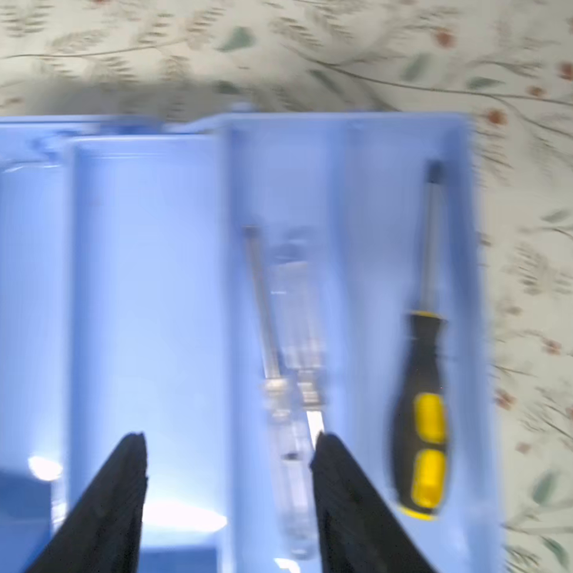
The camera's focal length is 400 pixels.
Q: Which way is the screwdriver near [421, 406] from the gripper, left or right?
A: right
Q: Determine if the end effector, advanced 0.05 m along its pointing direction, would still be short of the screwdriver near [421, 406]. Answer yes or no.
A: yes
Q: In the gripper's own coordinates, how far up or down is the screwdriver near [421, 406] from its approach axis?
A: 0.061 m down
